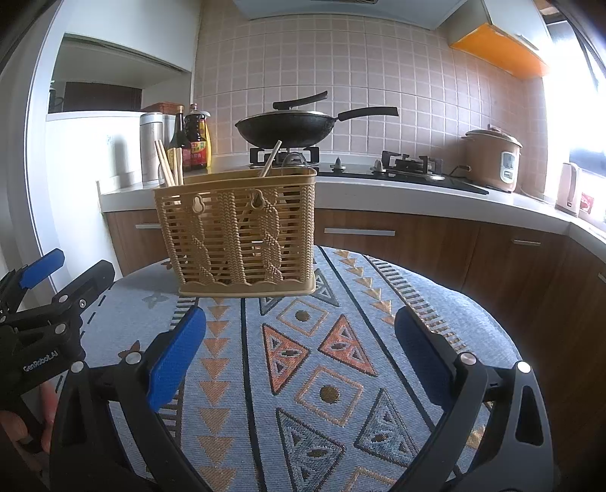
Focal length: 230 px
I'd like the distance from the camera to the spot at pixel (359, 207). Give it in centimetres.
41.4 cm
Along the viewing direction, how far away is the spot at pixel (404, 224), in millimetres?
430 mm
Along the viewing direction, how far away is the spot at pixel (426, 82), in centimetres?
72.5 cm
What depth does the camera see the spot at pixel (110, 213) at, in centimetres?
48.2 cm
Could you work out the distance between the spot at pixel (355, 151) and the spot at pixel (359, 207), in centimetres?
59.9 cm
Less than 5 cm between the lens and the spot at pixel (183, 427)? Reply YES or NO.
NO
